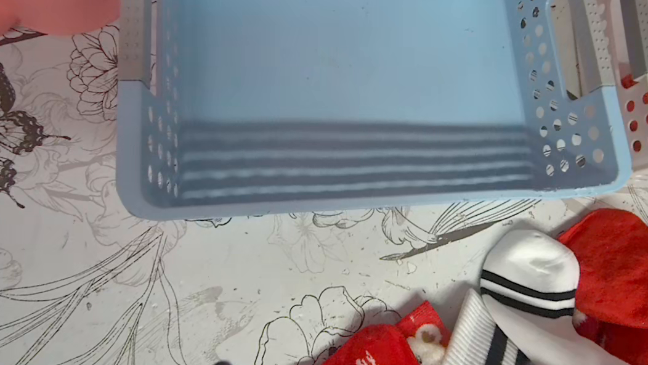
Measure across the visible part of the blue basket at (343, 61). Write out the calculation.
Real size ≈ 29.3 cm
Edges: (121, 28), (599, 28)
Size in the image = 599 - 121 = 478 px
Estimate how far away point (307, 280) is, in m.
0.282
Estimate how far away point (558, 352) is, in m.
0.260
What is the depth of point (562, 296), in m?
0.298
